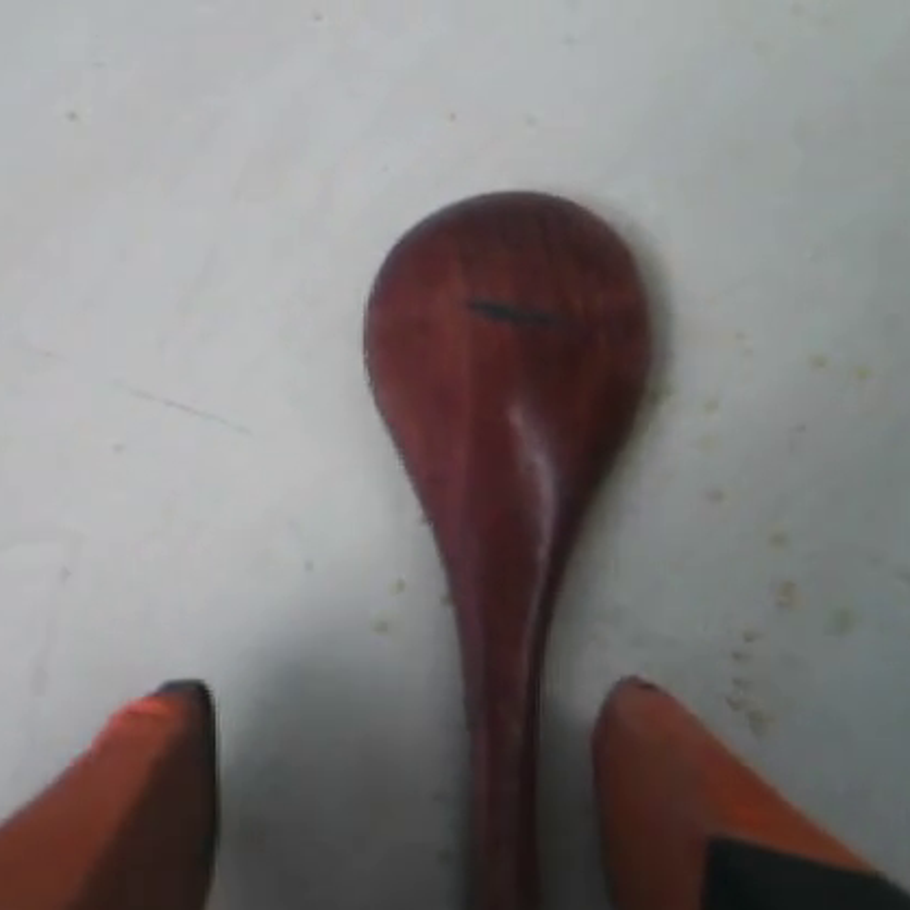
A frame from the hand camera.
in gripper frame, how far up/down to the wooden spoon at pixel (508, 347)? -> The gripper should go 41 mm up.
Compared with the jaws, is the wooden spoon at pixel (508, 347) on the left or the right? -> That's right.
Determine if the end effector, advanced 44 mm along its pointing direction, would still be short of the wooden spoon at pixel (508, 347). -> no
